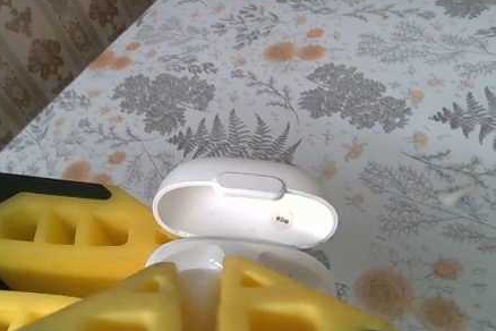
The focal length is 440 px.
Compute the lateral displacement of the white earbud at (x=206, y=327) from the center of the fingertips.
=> 2 mm to the right
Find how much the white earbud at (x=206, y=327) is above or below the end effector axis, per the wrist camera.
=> 7 mm down
